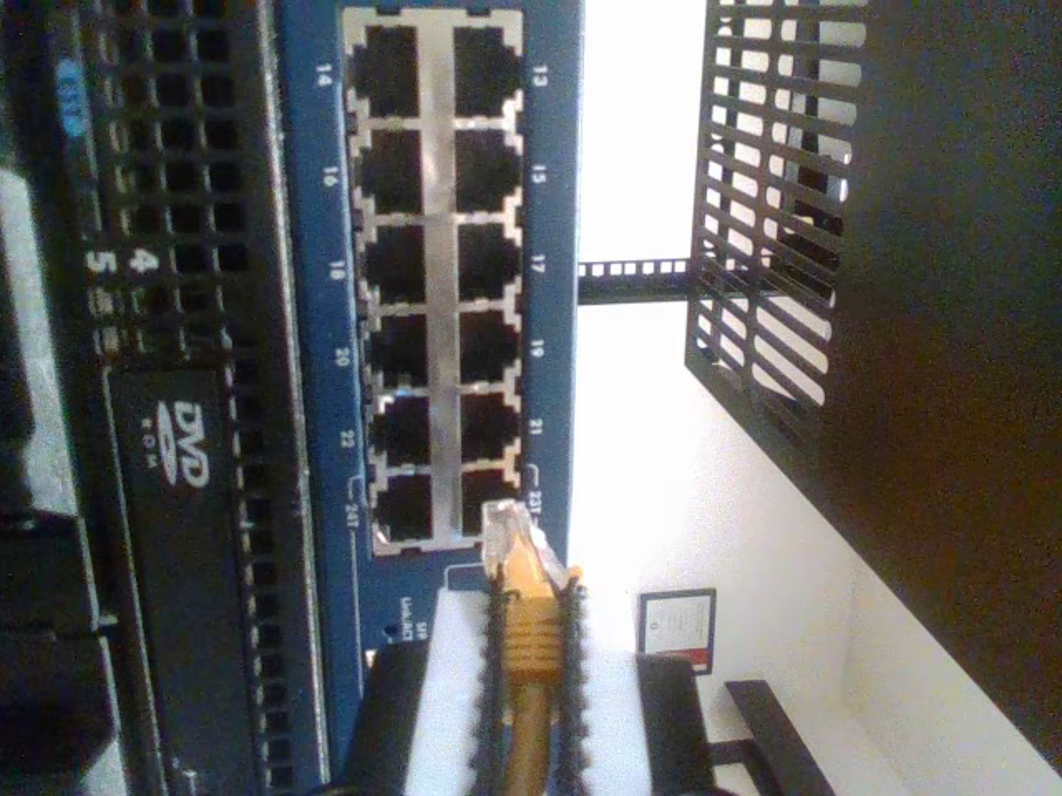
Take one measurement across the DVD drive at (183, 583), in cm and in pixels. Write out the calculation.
Actual size ≈ 1.4 cm
Edges: (138, 588), (237, 579)
Size in pixels = √((237 − 138)² + (588 − 579)²) = 99 px
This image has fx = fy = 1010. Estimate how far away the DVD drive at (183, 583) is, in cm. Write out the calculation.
Depth = focal length × actual size / size in pixels = 1010 × 1.4 / 99 = 14.3 cm
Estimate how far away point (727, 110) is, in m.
0.527
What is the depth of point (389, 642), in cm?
18.0
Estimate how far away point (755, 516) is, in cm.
296.0
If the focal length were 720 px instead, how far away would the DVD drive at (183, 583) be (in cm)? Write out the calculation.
Depth = focal length × actual size / size in pixels = 720 × 1.4 / 99 = 10.2 cm
